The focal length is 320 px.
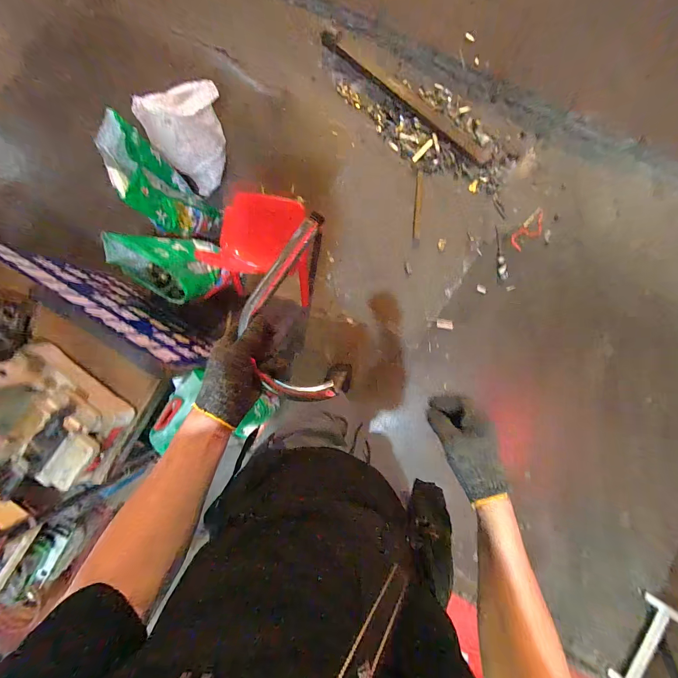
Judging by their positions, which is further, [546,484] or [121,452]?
[546,484]

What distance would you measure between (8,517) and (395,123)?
6.354ft

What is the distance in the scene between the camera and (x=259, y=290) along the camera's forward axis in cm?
40.3

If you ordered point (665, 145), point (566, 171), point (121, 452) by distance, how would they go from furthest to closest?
point (566, 171), point (665, 145), point (121, 452)

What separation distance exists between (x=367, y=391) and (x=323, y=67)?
160.0 cm

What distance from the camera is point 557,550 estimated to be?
1403mm

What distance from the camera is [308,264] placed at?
1.297 metres

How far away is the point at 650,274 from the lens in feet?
4.364

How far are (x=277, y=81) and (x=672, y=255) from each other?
1940 mm

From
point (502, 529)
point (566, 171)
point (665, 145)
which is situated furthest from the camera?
point (566, 171)

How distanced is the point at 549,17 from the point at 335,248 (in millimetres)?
1215

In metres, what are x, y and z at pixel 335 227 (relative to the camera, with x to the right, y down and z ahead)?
(-0.016, -0.470, 1.334)

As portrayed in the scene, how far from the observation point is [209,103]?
1.240 meters

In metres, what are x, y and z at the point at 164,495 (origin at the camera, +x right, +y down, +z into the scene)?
(-0.194, 0.174, 0.352)

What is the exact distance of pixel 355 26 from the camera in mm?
1539

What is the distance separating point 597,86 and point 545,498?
69.14 inches

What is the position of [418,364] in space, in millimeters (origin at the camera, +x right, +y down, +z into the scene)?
(330, 104, 1316)

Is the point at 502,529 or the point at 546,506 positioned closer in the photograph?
the point at 502,529

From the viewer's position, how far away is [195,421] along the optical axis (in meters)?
0.375

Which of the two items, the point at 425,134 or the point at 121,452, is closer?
the point at 121,452

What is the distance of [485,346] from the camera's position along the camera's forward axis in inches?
52.73

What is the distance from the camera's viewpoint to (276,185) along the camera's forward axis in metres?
1.469

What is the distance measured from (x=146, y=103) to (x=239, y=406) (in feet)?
4.239
